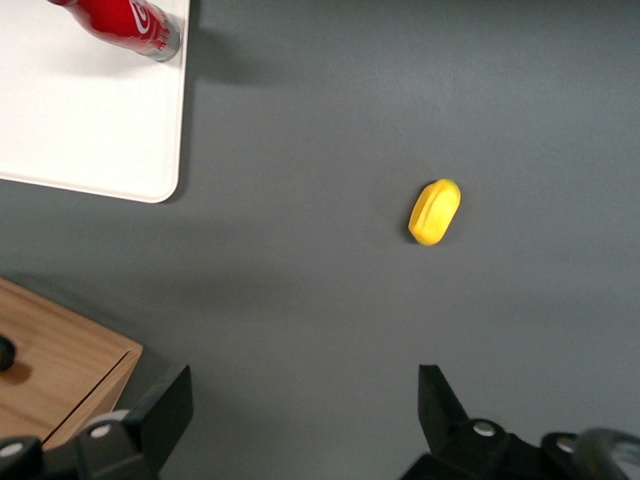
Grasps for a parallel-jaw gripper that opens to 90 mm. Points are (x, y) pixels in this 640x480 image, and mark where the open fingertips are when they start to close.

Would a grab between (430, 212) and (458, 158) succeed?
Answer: No

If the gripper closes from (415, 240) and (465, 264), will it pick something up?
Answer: No

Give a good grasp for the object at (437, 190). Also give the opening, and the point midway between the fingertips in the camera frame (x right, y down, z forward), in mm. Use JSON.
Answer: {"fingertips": [[413, 240], [452, 178]], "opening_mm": 90, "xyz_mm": [134, -38, 480]}

